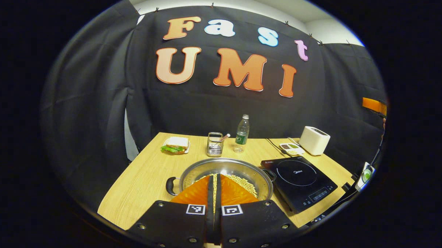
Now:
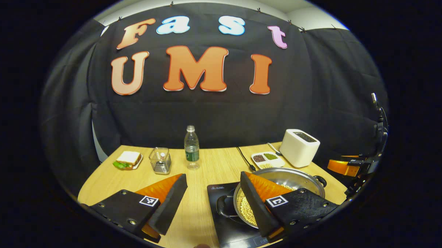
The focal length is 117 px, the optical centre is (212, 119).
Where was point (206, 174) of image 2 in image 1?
[251, 156]
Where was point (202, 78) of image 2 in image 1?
[245, 79]
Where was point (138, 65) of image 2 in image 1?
[189, 58]
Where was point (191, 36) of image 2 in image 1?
[236, 41]
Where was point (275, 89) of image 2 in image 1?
[296, 94]
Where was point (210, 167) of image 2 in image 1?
[252, 151]
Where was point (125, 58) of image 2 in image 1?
[174, 50]
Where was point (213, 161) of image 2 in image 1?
[252, 147]
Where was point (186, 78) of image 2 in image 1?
[233, 77]
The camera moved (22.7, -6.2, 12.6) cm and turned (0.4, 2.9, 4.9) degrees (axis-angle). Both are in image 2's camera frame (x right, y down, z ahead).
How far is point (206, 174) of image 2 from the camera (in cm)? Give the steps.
Same point in image 1: (251, 156)
Lens distortion: too large to triangulate
Depth ≈ 46.4 cm
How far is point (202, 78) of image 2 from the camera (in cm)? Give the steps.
Same point in image 1: (245, 79)
Lens distortion: too large to triangulate
Depth ≈ 66.0 cm
